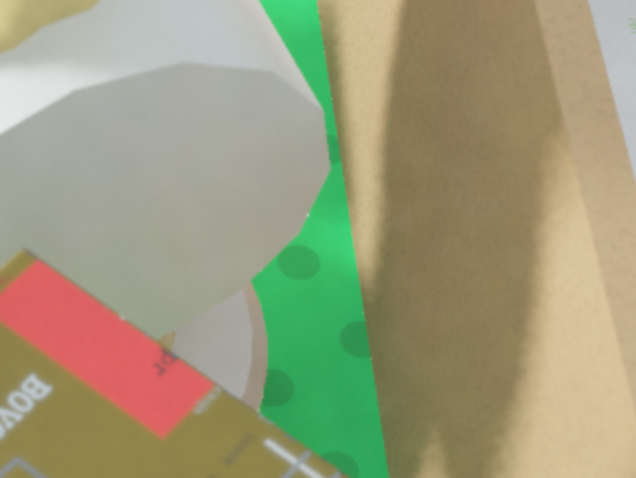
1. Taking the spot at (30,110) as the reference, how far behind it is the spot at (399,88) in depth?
14.3cm.
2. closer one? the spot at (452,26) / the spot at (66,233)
The spot at (66,233).
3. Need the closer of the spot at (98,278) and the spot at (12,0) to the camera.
The spot at (12,0).
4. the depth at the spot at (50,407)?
22.4cm.
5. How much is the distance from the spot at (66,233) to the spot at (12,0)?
4.8cm.
